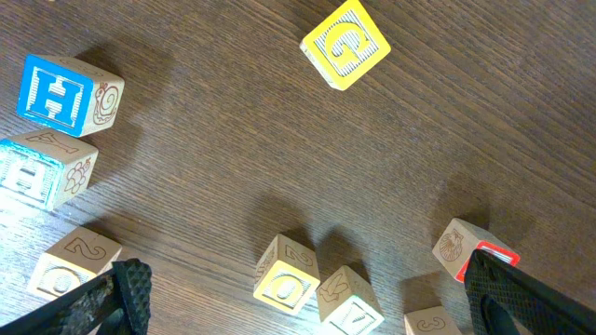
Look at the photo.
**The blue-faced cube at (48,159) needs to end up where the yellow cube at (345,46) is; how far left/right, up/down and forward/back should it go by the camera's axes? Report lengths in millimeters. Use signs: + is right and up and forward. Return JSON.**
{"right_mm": 146, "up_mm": 52, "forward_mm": -9}

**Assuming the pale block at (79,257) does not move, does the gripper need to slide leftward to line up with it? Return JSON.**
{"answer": true}

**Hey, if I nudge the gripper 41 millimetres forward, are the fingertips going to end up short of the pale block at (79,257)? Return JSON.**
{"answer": true}

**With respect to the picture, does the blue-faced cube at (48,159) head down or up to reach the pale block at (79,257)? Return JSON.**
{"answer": "down"}

